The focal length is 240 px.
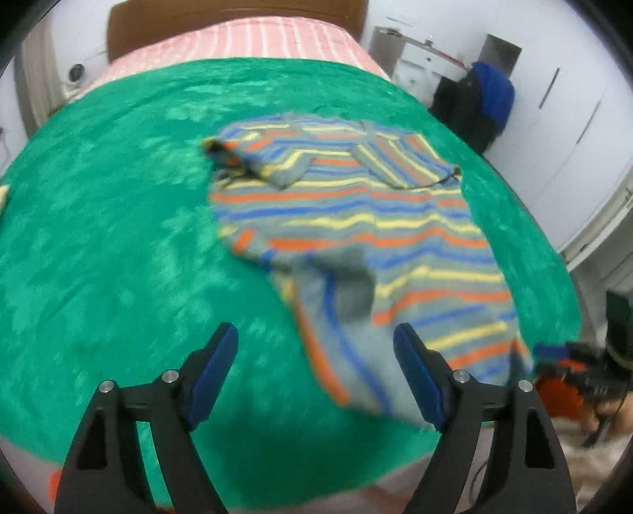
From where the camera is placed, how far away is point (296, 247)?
0.713ft

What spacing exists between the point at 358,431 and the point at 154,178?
13.59 inches

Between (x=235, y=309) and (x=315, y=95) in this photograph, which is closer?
(x=235, y=309)

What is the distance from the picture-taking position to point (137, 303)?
0.167m

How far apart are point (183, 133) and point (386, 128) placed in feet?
1.150

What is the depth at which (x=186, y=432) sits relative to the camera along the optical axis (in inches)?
1.89

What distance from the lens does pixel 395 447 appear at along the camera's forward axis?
0.146 meters

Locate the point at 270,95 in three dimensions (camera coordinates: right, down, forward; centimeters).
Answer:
(-9.1, -33.9, 41.2)

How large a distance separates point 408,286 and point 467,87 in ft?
5.967

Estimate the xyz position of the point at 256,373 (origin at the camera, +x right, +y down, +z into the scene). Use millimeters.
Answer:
(-43, 85, 165)

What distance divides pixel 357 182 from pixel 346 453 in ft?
0.928

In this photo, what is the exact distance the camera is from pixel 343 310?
19.8 centimetres

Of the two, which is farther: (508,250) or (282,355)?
(508,250)

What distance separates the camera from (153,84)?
41.9 cm

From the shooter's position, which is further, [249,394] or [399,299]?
[399,299]

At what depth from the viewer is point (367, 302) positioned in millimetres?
205

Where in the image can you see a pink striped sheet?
[253,40]

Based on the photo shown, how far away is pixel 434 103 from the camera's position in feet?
4.206

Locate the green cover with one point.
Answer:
[99,237]
